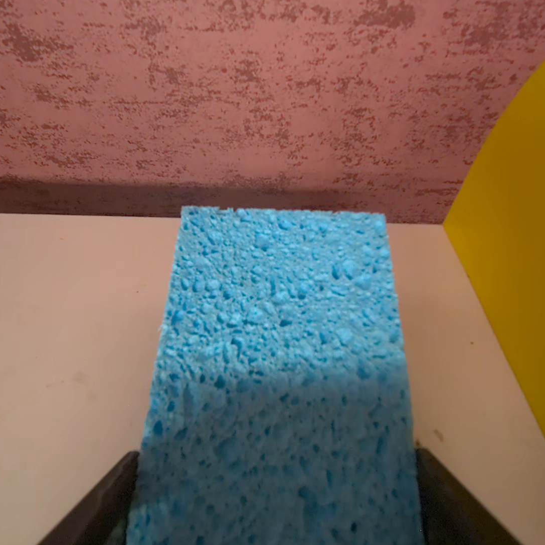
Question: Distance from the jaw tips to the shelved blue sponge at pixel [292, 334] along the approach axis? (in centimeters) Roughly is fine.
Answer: About 2cm.

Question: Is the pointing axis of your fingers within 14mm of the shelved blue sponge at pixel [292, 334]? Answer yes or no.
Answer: no

